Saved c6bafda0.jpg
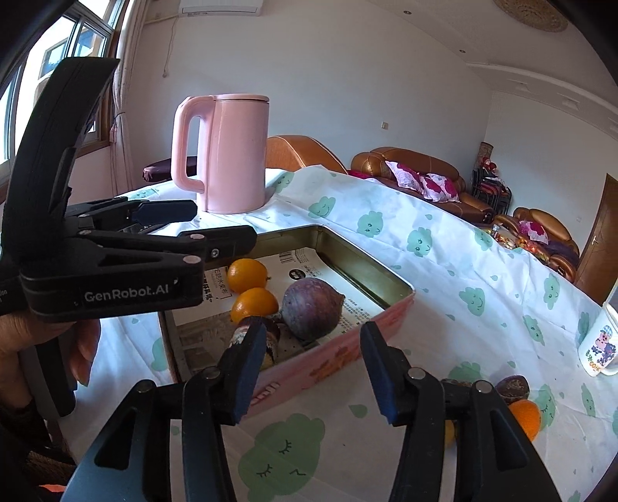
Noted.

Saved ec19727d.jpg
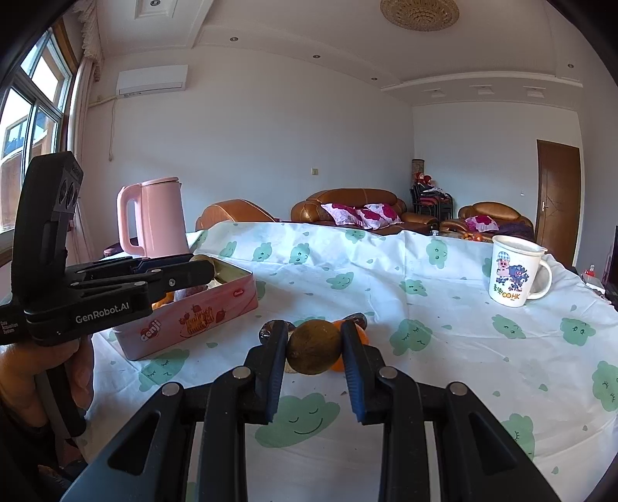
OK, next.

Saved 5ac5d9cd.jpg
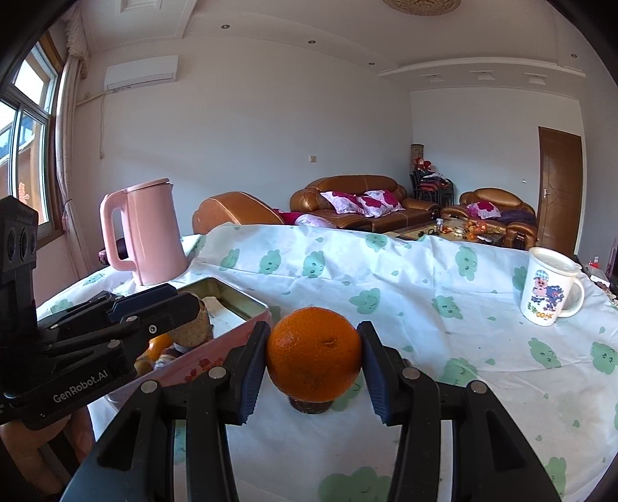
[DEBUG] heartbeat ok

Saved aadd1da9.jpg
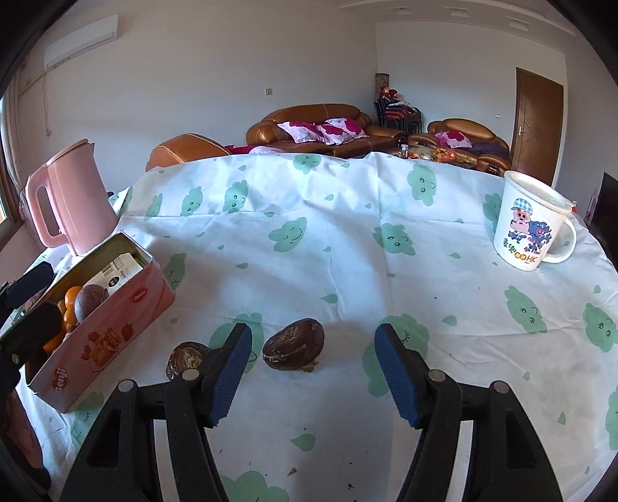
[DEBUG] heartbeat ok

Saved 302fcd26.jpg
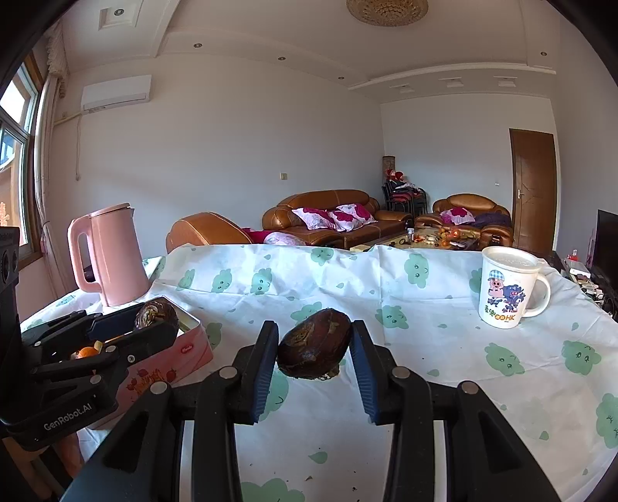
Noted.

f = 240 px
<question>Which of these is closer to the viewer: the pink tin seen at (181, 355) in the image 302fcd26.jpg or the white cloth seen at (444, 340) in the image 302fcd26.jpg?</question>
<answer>the pink tin</answer>
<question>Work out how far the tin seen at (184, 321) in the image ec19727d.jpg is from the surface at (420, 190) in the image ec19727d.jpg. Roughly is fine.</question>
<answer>443 cm</answer>
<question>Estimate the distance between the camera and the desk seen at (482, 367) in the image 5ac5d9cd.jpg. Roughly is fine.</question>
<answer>19 cm</answer>
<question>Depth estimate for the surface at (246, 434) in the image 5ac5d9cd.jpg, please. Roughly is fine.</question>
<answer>15 cm</answer>
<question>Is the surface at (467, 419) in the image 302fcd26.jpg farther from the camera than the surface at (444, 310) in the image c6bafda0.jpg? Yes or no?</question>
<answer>no</answer>
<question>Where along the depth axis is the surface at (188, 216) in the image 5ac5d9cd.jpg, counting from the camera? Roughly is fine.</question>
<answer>218 cm</answer>
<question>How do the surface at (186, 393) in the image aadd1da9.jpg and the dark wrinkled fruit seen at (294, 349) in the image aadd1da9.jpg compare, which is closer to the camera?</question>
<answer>the surface at (186, 393) in the image aadd1da9.jpg</answer>
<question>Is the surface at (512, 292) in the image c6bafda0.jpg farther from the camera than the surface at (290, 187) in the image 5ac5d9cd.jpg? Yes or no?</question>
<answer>no</answer>
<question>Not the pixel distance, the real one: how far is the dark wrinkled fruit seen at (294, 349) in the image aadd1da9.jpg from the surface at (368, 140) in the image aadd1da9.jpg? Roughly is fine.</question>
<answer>304 cm</answer>
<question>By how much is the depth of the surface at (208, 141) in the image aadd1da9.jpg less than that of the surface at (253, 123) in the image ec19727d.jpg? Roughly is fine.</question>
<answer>120 cm</answer>
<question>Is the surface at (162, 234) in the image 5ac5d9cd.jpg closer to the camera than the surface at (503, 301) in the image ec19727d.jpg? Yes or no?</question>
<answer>no</answer>
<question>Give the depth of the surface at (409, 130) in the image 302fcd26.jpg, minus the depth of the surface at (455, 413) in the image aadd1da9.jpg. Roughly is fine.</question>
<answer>374 cm</answer>
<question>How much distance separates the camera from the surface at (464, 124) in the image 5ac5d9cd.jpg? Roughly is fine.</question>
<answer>303 cm</answer>
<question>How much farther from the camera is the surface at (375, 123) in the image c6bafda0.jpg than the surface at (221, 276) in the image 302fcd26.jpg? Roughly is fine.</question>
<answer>195 cm</answer>
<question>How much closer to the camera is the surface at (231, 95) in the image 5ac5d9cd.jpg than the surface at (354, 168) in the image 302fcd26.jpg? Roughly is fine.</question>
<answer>178 cm</answer>
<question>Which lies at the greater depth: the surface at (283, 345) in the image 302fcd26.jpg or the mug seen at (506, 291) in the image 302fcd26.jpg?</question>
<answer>the mug seen at (506, 291) in the image 302fcd26.jpg</answer>
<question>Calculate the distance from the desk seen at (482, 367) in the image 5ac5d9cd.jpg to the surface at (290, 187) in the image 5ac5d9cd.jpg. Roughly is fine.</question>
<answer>287 cm</answer>
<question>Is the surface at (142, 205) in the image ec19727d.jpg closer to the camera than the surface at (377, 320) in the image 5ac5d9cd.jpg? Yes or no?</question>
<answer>no</answer>
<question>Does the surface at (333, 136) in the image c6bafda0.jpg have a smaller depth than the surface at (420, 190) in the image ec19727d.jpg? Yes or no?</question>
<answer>yes</answer>
